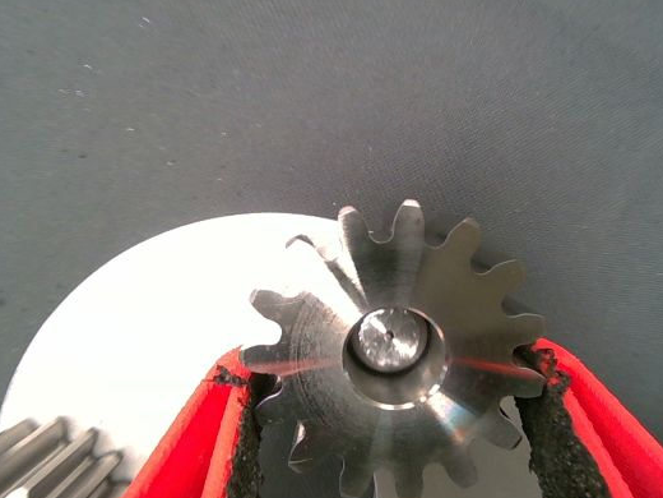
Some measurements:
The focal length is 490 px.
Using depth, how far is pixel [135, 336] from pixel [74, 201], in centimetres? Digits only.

3.7

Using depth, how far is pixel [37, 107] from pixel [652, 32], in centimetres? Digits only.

15.0

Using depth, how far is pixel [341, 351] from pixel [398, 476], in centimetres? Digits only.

2.2

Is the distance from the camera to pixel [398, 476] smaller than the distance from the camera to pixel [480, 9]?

yes

